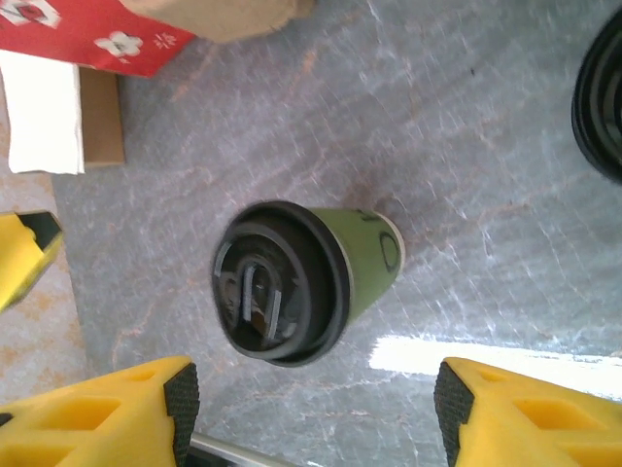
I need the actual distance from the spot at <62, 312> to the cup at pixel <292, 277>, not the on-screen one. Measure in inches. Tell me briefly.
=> The straight-line distance between the spot at <62, 312> and the cup at pixel <292, 277> is 26.9 inches.
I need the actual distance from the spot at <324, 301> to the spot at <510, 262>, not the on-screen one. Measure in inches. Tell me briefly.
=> The straight-line distance between the spot at <324, 301> and the spot at <510, 262> is 5.1 inches.
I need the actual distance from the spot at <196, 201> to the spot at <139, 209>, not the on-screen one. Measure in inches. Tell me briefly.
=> The straight-line distance between the spot at <196, 201> and the spot at <139, 209> is 4.6 inches.
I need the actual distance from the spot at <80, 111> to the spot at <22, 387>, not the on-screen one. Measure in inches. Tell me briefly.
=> The straight-line distance between the spot at <80, 111> and the spot at <22, 387> is 19.7 inches.
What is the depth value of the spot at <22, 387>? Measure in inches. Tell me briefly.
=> The z-distance from the camera to the spot at <22, 387> is 24.7 inches.
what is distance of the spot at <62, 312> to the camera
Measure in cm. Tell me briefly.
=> The z-distance from the camera to the spot at <62, 312> is 68.3 centimeters.
